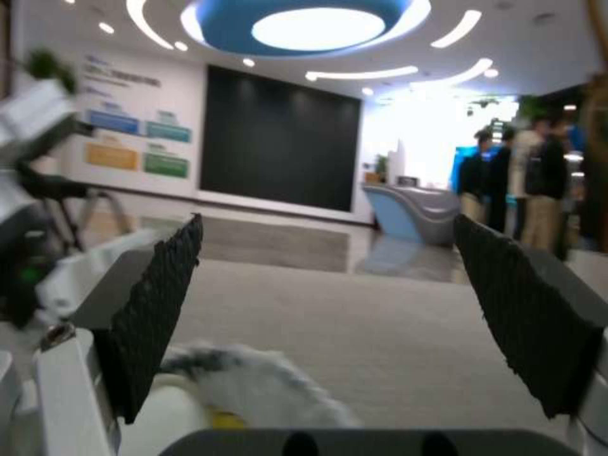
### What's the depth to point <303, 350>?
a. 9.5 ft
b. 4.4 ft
b

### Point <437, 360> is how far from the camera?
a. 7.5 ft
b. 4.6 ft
b

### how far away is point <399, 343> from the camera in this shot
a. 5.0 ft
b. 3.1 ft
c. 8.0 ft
a

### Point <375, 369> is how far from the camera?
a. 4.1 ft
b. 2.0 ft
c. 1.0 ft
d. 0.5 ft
a

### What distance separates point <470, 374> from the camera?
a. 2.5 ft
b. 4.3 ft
b

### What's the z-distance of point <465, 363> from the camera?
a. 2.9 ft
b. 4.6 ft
b

